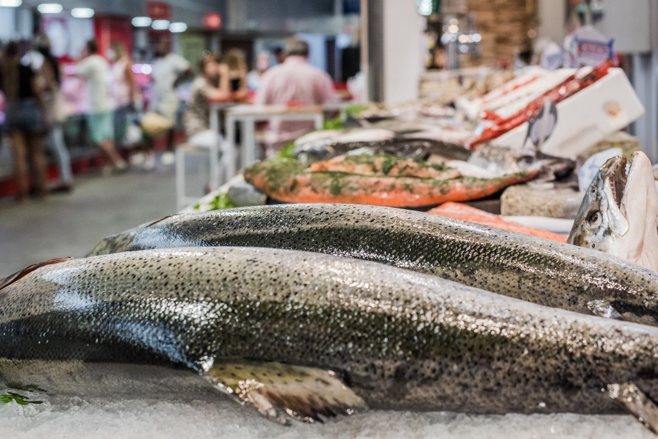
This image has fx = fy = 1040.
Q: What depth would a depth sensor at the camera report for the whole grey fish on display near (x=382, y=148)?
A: 6.7 feet.
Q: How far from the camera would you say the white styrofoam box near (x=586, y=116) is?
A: 6.9 feet.
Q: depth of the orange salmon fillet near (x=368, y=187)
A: 5.6 feet.
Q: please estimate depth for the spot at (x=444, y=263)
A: 4.3 feet.
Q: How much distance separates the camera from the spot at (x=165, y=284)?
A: 4.1 feet.
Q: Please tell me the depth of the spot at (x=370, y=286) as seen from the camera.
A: 4.0 feet.
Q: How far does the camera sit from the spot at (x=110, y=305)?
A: 4.1 feet.
